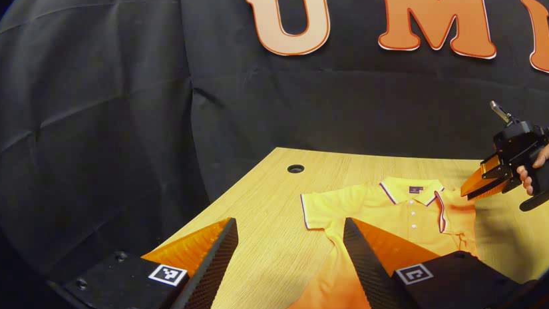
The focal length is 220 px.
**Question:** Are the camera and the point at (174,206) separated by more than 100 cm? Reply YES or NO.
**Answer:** NO.

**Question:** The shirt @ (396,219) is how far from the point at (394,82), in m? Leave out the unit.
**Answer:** 0.429

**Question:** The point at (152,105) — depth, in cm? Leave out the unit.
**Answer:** 64.3

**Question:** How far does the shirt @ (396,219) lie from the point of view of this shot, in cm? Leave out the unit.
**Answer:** 39.4

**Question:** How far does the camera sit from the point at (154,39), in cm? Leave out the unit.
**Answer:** 57.1

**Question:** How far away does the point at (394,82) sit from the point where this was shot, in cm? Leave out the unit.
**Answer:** 51.8

